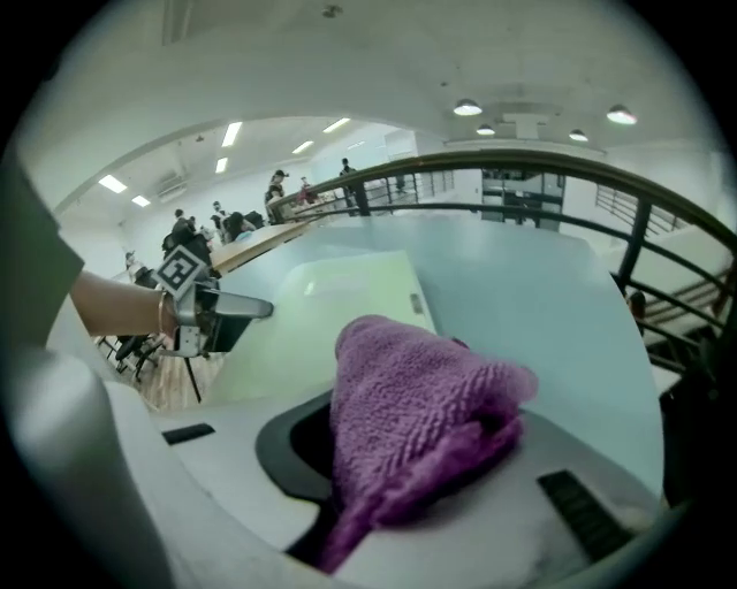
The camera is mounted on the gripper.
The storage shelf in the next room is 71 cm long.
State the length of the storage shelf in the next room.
71 cm
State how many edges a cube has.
A cube has 12 edges.
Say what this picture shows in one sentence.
A gripper's wide-angle camera shows a purple cloth in front of a pale green flat item on a light blue table, with a railing and people in the background.
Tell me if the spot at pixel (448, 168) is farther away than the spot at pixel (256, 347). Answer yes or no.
yes
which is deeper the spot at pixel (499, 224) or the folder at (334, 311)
The spot at pixel (499, 224) lies farther out.
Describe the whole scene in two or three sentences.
A light blue table stands beside a dark railing in a bright indoor space with white walls and ceiling lights. A purple cloth is close to the camera, with a pale green flat item behind it and another gripper with a square black-and-white marker to the left. Several people can be seen in the background.
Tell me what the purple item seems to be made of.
It seems to be made of soft, textured fabric like terry towelling.
